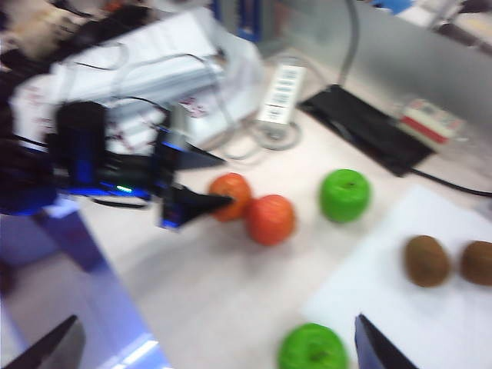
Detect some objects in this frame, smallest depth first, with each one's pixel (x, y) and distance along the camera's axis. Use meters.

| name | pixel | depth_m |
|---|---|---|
| green apple | [310, 345] | 0.379 |
| white paper sheet | [449, 325] | 0.448 |
| brown kiwi | [427, 264] | 0.453 |
| brown kiwi | [476, 266] | 0.457 |
| orange fruit | [270, 220] | 0.480 |
| green apple | [345, 194] | 0.499 |
| black power adapter | [370, 130] | 0.661 |
| white power strip | [280, 102] | 0.678 |
| stack of white paper | [167, 59] | 0.717 |

